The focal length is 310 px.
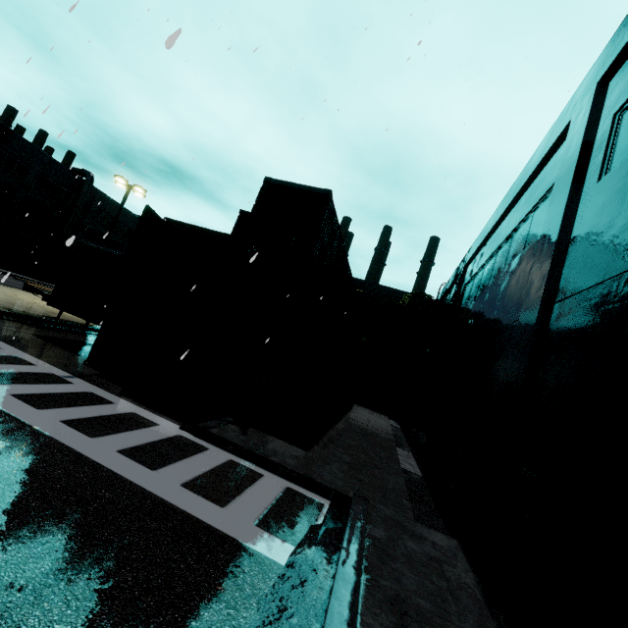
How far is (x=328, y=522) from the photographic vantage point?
18.3ft

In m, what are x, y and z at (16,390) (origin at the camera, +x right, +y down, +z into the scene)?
(-6.26, 1.60, 6.60)

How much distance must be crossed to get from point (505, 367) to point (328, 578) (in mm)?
5797

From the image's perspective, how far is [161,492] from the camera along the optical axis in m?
4.84

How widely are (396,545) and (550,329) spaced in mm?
4668

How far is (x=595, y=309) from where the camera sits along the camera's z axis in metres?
4.62

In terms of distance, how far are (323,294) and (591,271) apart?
8141mm

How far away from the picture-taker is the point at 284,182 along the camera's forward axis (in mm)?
10977

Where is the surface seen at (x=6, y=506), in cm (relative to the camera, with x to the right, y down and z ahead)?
(-345, 216, 352)

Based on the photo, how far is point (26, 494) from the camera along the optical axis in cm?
382

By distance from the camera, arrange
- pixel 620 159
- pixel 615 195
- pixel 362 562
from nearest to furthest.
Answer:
1. pixel 362 562
2. pixel 615 195
3. pixel 620 159

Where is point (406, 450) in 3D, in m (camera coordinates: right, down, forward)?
(4.37, 6.45, 14.80)

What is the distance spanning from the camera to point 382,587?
158 inches

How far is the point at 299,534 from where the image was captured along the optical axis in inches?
198

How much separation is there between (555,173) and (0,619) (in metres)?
12.0

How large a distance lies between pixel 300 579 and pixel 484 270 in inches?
521

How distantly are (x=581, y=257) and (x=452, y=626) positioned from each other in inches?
231

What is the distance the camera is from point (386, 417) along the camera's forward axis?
986 inches

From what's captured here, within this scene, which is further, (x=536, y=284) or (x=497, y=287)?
(x=497, y=287)

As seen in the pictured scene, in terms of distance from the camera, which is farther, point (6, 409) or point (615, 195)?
point (6, 409)

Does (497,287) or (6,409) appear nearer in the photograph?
(6,409)

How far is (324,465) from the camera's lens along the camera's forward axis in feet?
26.3

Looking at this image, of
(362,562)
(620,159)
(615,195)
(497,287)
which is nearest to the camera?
(362,562)
